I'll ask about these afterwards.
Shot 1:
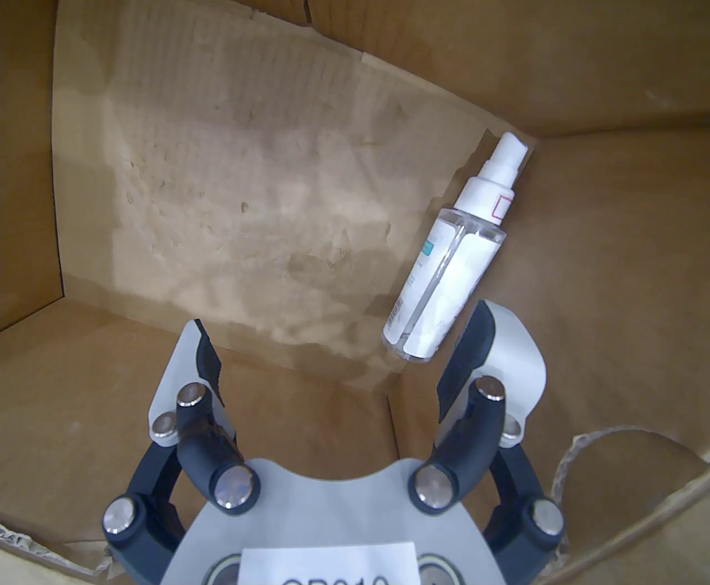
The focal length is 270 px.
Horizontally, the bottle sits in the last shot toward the right.
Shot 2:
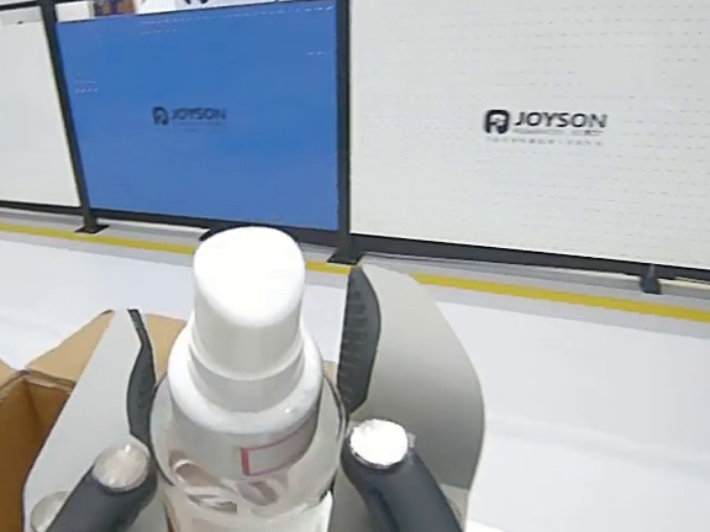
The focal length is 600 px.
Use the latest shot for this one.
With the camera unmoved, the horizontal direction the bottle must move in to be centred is right.
